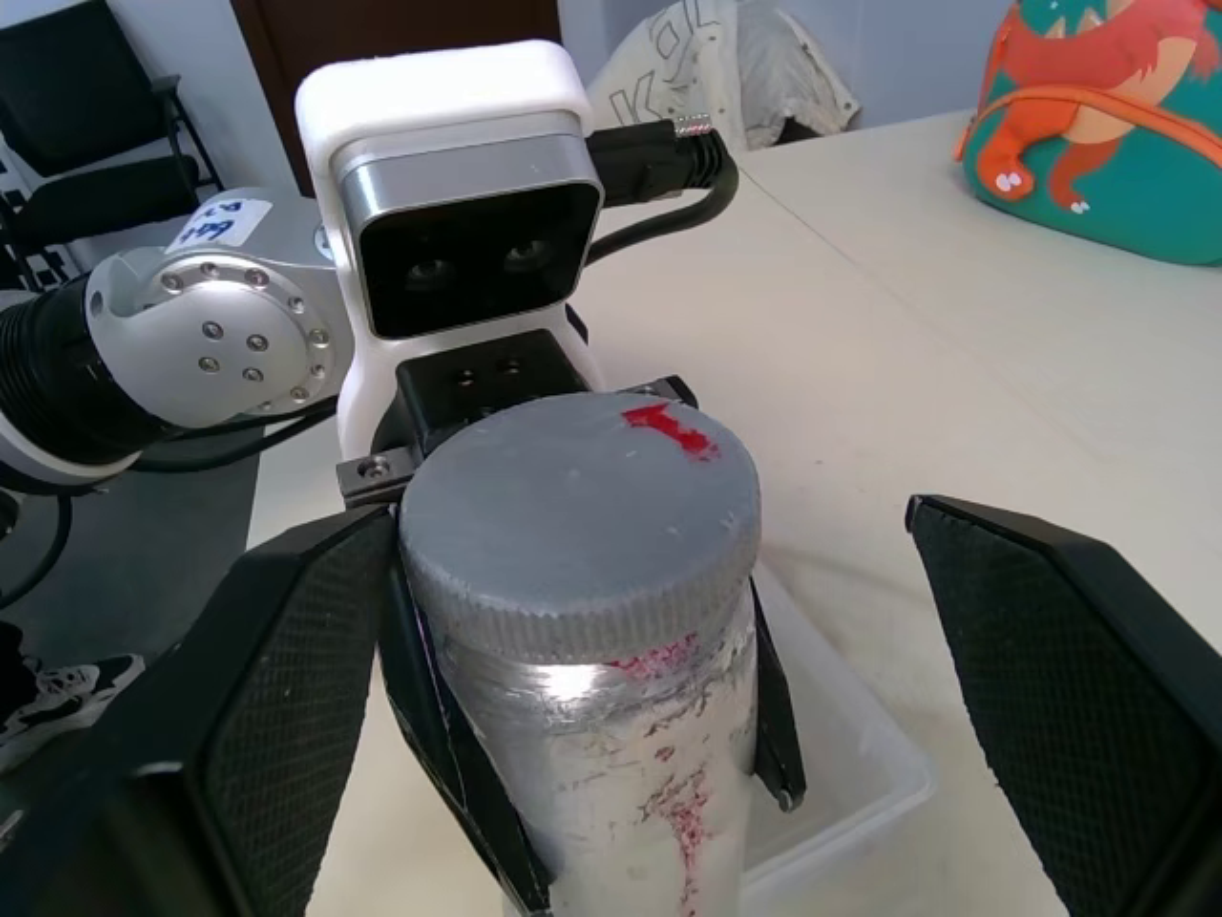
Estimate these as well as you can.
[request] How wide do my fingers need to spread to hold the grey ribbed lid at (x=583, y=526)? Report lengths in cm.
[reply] About 4.5 cm across.
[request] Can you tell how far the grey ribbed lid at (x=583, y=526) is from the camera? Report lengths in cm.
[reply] Estimated at 9.3 cm.
